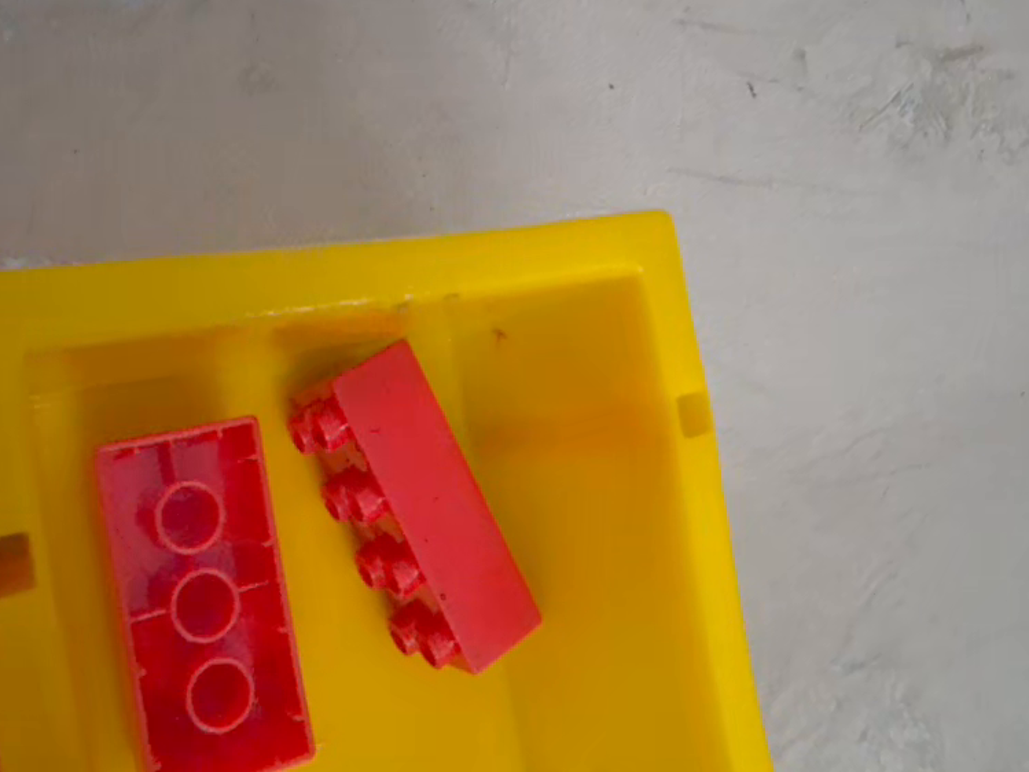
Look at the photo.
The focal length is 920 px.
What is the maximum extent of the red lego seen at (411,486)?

2.5 inches

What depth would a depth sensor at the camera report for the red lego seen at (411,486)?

7.3 inches

